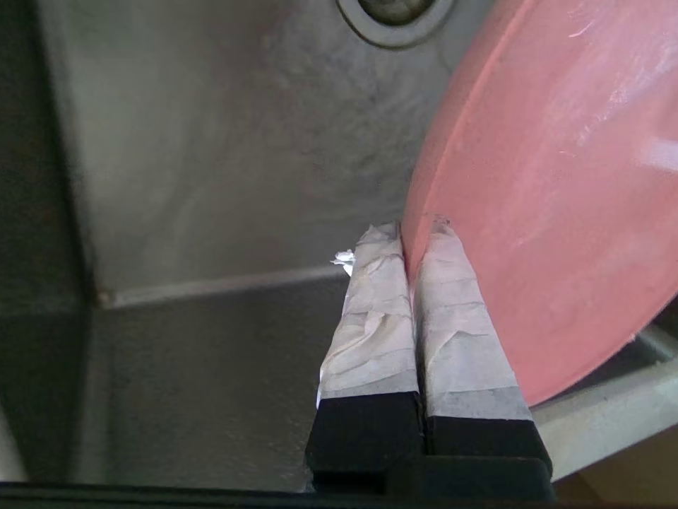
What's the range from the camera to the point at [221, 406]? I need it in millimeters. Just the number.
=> 320
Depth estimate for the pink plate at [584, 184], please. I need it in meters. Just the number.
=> 0.165
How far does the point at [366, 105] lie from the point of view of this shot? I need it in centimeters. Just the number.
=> 41.2
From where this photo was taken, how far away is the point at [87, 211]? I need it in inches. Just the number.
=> 13.7
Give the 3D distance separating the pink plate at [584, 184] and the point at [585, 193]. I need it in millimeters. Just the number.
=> 4
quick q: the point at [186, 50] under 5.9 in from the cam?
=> Nope.
